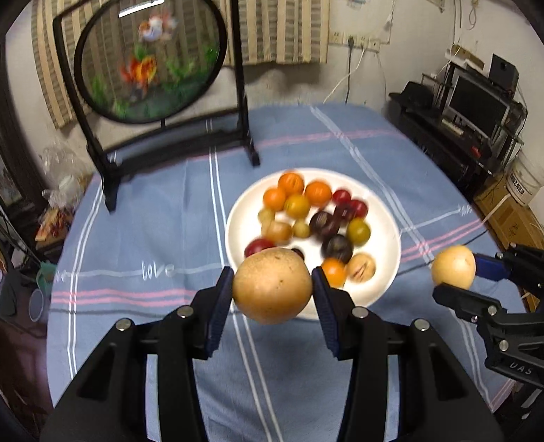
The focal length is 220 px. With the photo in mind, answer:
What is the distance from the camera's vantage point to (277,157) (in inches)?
17.69

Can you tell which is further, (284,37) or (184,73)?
(284,37)

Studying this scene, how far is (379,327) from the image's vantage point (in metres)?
0.067

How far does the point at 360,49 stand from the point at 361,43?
4.3cm

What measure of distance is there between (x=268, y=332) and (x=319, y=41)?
3.417 feet

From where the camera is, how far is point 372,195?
335mm

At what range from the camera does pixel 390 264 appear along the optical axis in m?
0.263

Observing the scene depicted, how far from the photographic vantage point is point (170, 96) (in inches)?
12.94

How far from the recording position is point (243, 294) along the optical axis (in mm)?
104

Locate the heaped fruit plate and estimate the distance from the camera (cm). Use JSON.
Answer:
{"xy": [383, 218], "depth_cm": 31.3}

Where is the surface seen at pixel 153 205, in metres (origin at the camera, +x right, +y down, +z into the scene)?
(-0.227, -0.028, 0.369)

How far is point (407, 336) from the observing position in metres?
0.063

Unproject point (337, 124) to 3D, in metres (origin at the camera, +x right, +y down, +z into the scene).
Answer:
(0.172, -0.253, 0.510)

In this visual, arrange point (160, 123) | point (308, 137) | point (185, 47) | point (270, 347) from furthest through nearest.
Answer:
point (308, 137), point (160, 123), point (185, 47), point (270, 347)

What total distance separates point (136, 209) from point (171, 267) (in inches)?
6.62

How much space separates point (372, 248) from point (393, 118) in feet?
4.460

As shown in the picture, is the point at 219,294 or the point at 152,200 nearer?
the point at 219,294

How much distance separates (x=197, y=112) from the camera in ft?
3.169
